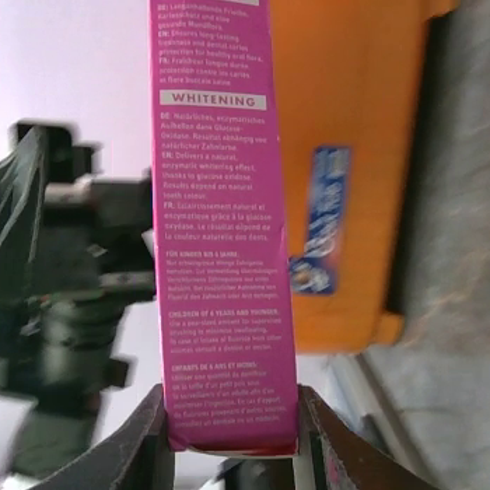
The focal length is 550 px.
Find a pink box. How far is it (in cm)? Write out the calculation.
Position in the image: (224, 294)
Edge pixels: (155, 223), (284, 214)
Apparent span = sqrt((284 - 155)**2 + (223 - 214)**2) = 129 px
Actual span ~ 3.1 cm
Depth = focal length * actual span / apparent span = 550 * 3.1 / 129 = 13.2 cm
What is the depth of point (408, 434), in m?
0.47
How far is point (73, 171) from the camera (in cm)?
37.0
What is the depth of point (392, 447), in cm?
50.4
